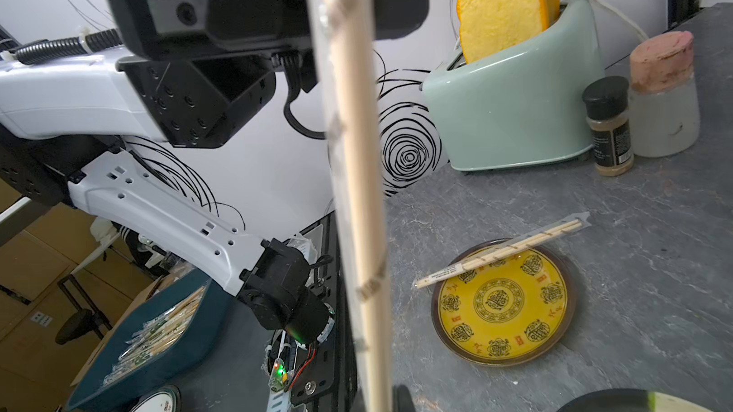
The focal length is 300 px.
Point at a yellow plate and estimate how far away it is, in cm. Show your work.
Location: (502, 310)
Edge pixels: (440, 337), (572, 288)
Size in pixels = sqrt((572 - 440)**2 + (337 - 288)**2) = 141 px
Real size ~ 14.1 cm
Depth = focal length * real size / size in pixels = 300 * 14.1 / 141 = 30.0 cm
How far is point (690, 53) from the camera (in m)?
0.298
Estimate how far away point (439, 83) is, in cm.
44.1
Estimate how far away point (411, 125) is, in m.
0.628
